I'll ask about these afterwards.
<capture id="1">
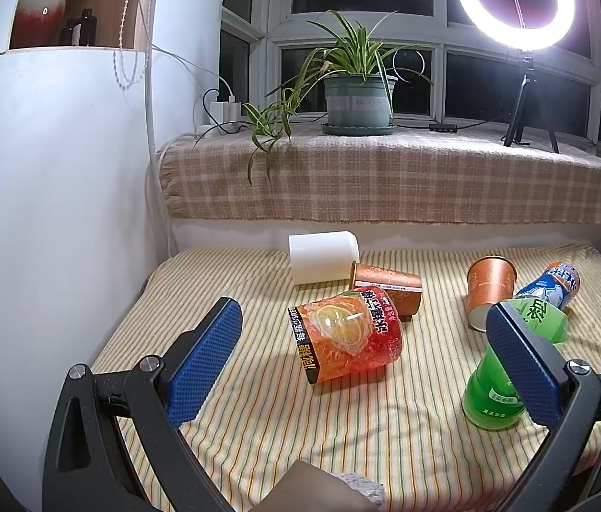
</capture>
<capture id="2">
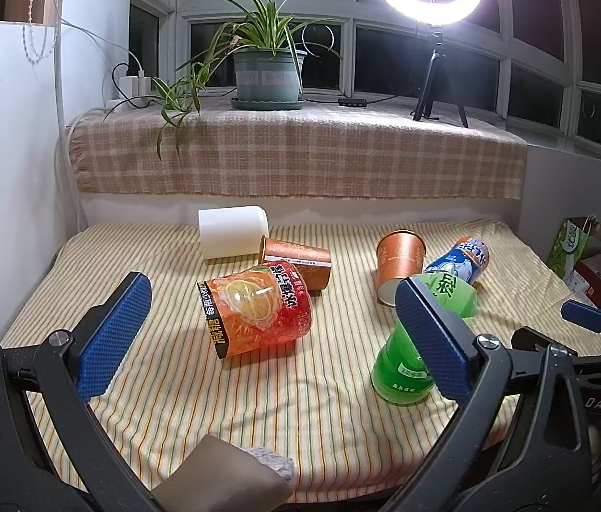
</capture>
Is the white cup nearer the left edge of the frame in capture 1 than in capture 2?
no

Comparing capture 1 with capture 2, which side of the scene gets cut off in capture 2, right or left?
left

